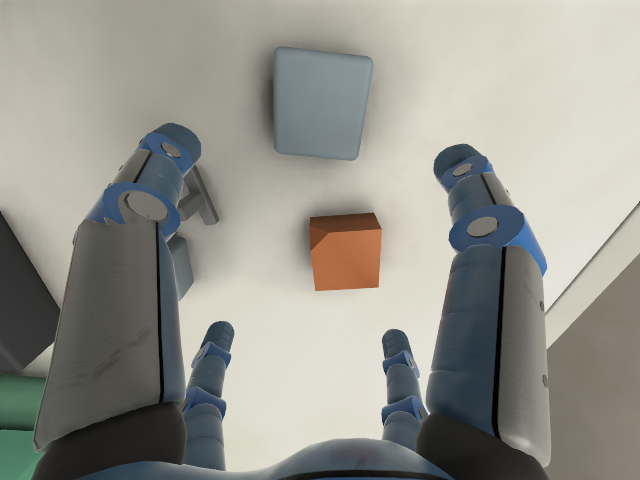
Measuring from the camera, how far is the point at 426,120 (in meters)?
0.151

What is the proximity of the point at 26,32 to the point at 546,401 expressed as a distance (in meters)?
0.263

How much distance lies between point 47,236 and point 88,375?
9.86 inches

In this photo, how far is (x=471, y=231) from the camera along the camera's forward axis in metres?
0.063

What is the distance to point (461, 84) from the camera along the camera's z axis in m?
0.141

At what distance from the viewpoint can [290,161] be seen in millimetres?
164

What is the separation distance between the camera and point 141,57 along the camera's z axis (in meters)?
0.136

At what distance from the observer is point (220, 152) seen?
0.162 m

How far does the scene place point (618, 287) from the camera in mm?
1124

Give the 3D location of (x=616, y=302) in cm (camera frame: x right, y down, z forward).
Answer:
(141.8, 29.9, 112.5)

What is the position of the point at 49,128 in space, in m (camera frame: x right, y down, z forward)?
(-0.178, -0.073, 0.155)

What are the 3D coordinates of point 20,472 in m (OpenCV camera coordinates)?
(-0.274, 0.213, 0.215)

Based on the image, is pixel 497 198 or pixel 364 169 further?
pixel 364 169

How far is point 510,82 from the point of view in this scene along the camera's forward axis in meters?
0.141

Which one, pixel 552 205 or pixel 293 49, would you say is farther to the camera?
pixel 552 205

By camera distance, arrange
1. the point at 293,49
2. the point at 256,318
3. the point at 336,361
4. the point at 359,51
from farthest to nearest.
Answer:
the point at 336,361
the point at 256,318
the point at 359,51
the point at 293,49

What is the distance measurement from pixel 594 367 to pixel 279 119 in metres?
1.890

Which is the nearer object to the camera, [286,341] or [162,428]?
[162,428]

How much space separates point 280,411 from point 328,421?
76mm

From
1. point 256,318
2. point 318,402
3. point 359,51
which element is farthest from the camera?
point 318,402

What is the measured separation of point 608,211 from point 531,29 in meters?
0.152

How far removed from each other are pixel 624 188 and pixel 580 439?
185.4cm

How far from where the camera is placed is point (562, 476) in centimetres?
126.8
